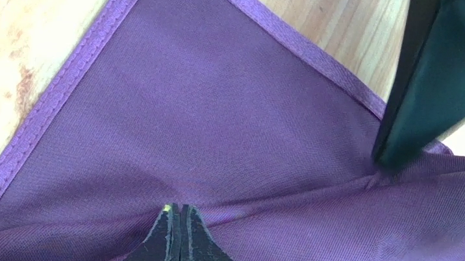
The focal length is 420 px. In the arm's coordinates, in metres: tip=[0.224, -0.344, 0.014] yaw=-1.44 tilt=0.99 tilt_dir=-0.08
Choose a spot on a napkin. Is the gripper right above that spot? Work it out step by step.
Napkin: pixel (219, 111)
Going straight down, the gripper lands at: (175, 217)
Error right in the picture ~ 0.017 m
Error up in the picture ~ 0.040 m
Picture right, in the arm's axes = (cos(yaw), sin(yaw)) = (cos(-1.44), sin(-1.44)) = (0.130, -0.991)
Picture up, in the arm's axes = (-sin(yaw), cos(yaw)) = (0.991, 0.130)
Move = error right * picture right + error up * picture up = 0.017 * (0.130, -0.991) + 0.040 * (0.991, 0.130) = (0.042, -0.012) m
Target = tip + move = (0.224, -0.344) + (0.042, -0.012) = (0.266, -0.356) m
Distance to move = sqrt(0.042**2 + (-0.012)**2) = 0.044 m
Lined up (within 0.02 m)? 0.044 >= 0.02, so no
